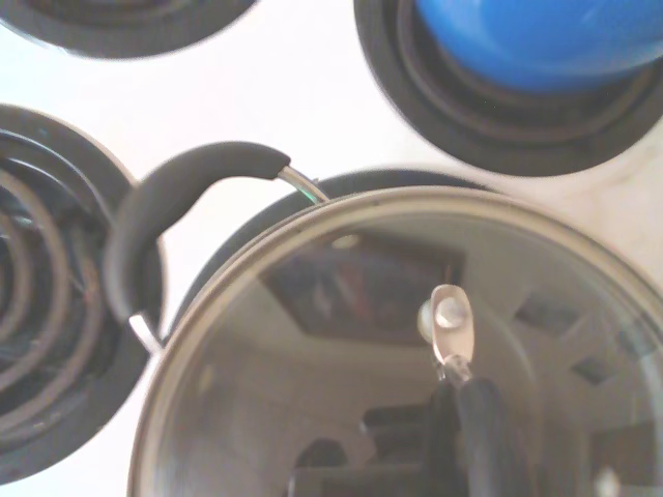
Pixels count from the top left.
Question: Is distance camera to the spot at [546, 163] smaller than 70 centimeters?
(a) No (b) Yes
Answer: b

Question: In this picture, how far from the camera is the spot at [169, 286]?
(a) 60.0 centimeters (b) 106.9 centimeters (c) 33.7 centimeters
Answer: c

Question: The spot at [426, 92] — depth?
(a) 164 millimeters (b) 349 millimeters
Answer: b

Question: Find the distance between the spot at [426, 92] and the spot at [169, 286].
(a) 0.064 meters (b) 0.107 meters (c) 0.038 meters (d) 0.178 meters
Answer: d

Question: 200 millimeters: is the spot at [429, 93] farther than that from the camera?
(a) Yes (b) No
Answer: a

